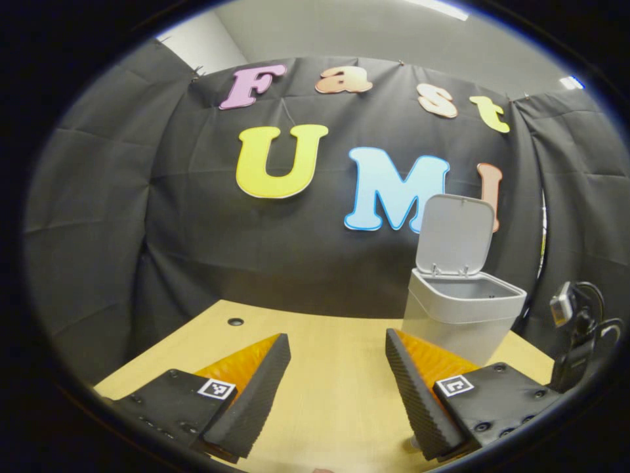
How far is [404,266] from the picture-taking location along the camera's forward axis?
731 mm

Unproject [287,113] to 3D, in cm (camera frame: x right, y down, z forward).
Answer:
(-13.0, -59.5, 75.6)

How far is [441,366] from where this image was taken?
0.239 feet

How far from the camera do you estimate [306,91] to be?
0.75 meters

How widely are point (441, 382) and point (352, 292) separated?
28.74 inches

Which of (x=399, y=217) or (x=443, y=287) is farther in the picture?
(x=399, y=217)

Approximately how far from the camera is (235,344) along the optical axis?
20.51 inches

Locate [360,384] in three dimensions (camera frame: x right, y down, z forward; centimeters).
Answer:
(9.9, 40.3, 37.6)

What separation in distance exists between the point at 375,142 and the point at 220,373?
862mm

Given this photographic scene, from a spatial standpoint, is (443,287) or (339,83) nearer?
(443,287)

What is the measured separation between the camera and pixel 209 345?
49.1 centimetres

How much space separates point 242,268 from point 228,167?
1.559 feet

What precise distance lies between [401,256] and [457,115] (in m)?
0.84

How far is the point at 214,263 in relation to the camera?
0.81 meters

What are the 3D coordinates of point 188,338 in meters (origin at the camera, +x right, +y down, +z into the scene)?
(-0.408, 0.351, 0.494)

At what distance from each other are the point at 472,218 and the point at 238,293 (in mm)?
877

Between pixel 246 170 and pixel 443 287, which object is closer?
pixel 443 287

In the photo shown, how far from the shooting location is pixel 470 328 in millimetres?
250

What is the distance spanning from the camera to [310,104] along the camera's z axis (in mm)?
746

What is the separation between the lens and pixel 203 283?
2.689 ft

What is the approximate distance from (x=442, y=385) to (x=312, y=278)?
729 millimetres
